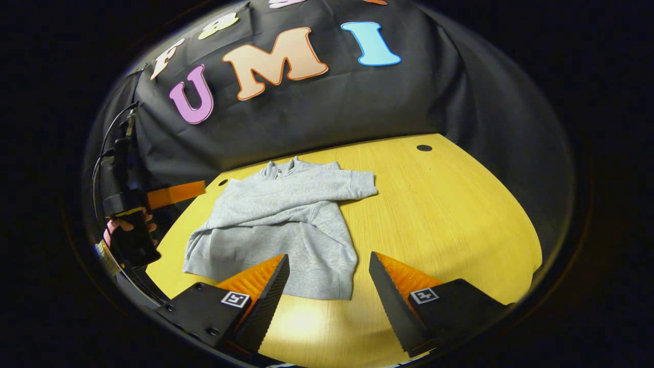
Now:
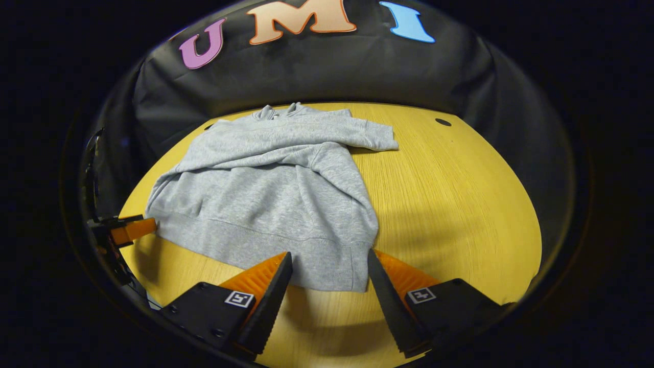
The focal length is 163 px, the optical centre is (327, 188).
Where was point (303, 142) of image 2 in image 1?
[302, 204]
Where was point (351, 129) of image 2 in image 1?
[339, 181]
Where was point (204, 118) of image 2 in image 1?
[216, 172]
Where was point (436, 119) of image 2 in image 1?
[417, 147]
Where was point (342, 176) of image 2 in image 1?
[331, 227]
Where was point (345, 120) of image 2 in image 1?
[334, 173]
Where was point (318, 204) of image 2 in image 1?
[316, 249]
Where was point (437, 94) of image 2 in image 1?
[415, 118]
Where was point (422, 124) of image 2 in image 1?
[403, 157]
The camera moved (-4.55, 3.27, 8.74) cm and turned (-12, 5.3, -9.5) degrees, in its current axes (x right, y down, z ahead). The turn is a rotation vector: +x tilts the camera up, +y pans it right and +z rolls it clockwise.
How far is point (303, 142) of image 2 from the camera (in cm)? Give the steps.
Match in image 1: (302, 204)
Lens distortion: too large to triangulate
Estimated depth: about 23.2 cm
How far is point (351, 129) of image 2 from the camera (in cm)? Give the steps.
Match in image 1: (339, 181)
Lens distortion: too large to triangulate
Estimated depth: about 28.9 cm
